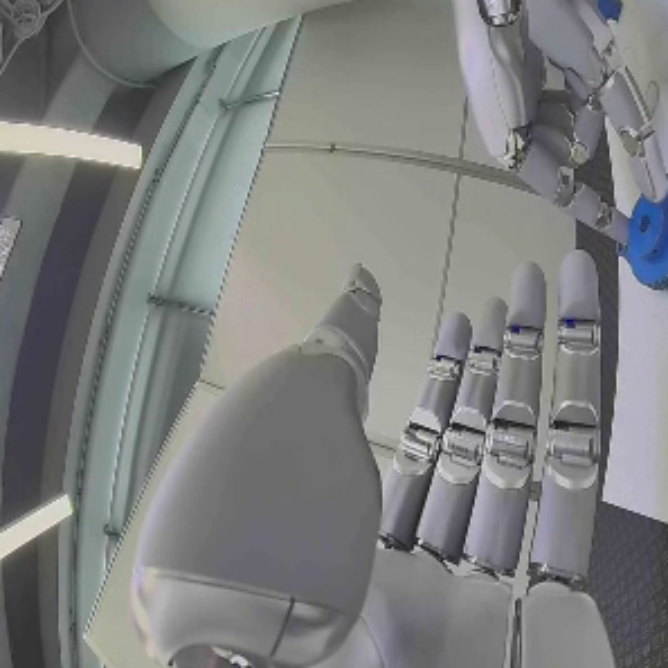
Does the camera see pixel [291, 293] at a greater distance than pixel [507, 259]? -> Yes.
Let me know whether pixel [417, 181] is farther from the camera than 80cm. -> Yes.
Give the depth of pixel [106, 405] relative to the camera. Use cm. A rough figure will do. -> Its depth is about 186cm.
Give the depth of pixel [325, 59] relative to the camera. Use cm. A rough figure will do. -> Estimated at 130cm.
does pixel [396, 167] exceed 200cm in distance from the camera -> No.
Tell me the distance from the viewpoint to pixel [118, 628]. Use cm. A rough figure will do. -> I'd say 72cm.
